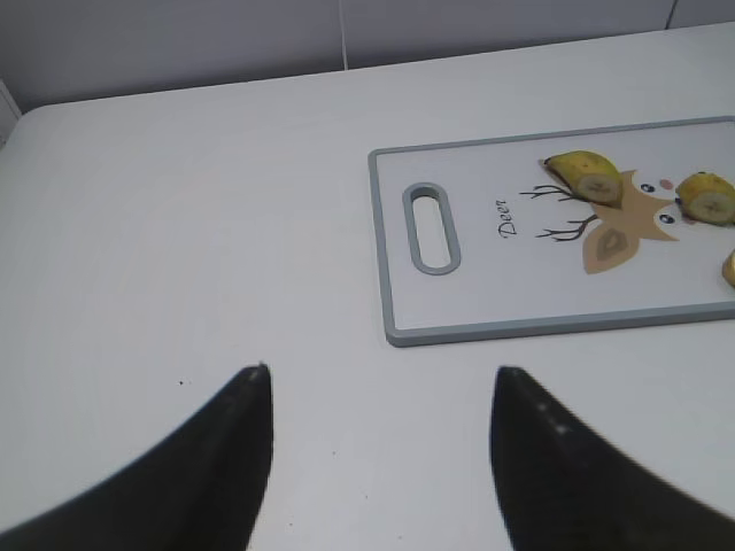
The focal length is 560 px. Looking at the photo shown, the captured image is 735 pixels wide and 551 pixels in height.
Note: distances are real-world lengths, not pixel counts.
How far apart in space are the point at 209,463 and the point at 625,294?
0.403 metres

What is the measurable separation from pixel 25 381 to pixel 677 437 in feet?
1.479

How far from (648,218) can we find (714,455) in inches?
7.94

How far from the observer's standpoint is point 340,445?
1.202 ft

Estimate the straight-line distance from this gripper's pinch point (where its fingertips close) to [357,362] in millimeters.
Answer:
292

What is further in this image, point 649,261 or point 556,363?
point 649,261

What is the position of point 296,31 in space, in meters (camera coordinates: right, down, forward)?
(-0.086, -0.267, 0.664)

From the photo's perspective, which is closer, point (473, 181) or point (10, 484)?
point (10, 484)

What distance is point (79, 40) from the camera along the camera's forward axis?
65.4 cm

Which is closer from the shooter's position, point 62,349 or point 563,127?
point 62,349

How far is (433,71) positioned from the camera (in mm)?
667

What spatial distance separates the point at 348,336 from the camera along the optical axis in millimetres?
424

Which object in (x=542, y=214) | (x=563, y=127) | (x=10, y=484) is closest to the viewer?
(x=10, y=484)

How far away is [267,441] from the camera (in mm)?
114

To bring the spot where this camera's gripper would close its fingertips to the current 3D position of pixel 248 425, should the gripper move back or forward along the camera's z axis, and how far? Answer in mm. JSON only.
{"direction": "back", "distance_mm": 20}

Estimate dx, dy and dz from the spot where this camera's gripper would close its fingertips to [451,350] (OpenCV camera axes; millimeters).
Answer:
(57, 34, 288)

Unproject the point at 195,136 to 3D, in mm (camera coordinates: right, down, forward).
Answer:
(-192, -135, 622)

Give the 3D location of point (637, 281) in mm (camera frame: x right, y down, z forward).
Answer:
(203, 17, 430)

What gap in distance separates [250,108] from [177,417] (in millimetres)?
383

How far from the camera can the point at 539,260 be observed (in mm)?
454

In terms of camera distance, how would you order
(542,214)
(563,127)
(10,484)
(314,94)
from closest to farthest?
(10,484) < (542,214) < (563,127) < (314,94)

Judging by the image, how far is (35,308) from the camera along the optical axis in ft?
1.543

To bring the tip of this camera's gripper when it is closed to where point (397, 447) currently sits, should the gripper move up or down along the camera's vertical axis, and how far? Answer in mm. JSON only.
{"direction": "down", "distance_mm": 88}

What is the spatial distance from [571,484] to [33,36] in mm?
758

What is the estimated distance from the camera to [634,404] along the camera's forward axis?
1.208 ft

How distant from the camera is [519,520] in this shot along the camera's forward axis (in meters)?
0.101

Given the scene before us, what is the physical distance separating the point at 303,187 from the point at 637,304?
0.309 meters
